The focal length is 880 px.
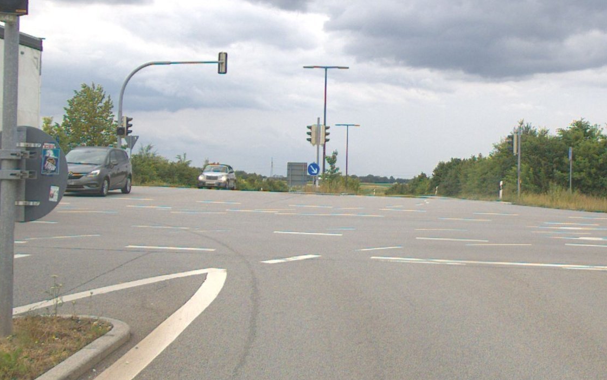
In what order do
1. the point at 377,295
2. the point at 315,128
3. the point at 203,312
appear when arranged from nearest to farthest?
the point at 203,312, the point at 377,295, the point at 315,128

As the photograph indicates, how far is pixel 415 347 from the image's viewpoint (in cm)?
750

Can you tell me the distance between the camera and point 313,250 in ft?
48.3

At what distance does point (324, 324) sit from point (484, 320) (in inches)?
64.4

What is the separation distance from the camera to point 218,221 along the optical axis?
20640mm

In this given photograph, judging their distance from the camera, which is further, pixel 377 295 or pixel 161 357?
pixel 377 295

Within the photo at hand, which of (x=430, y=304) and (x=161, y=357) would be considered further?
(x=430, y=304)

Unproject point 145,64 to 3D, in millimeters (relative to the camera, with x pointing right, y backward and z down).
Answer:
(-7840, -44499, -5962)

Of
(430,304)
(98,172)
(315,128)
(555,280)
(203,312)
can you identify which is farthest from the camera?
(315,128)

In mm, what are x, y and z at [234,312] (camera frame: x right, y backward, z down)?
(-688, -9005, 1181)

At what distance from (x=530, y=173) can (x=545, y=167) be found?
88cm

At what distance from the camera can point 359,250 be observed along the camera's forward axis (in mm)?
14997

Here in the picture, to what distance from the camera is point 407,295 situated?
10.3 metres

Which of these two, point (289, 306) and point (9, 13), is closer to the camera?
point (9, 13)

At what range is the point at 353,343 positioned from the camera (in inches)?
296

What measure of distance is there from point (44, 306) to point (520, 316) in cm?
485

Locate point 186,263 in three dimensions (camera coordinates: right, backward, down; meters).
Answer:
(-1.63, -12.56, 0.98)

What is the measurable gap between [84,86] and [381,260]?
40.1 metres

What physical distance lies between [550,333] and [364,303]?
2.22 m

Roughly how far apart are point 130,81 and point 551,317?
125ft

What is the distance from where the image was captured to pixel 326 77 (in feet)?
161

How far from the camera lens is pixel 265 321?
337 inches

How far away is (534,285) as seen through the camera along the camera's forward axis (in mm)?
11282
